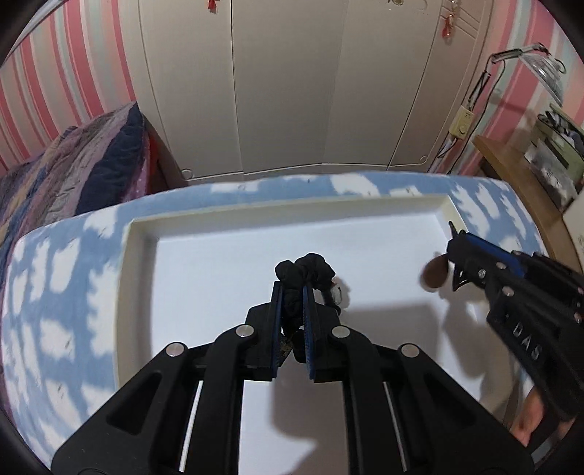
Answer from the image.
Prompt: Can you tell if the surface at (250, 370) is more than 110 millimeters away from the camera?
Response: no

Prompt: the surface at (436, 322) further from lens than the surface at (126, 374)
Response: yes

Prompt: From where the camera stands, is the surface at (377, 152) or the surface at (422, 322) closer?
Response: the surface at (422, 322)

Prompt: The surface at (232, 202): more than 100 millimeters from the lens or not?
Response: yes

Prompt: How far does the camera sit from the surface at (108, 251)? Roughly is fine.
Response: 176 millimeters

Prompt: What is the true 3D distance from the surface at (232, 202) to the surface at (377, 152)? Roughly is fine.
Response: 1075 millimeters

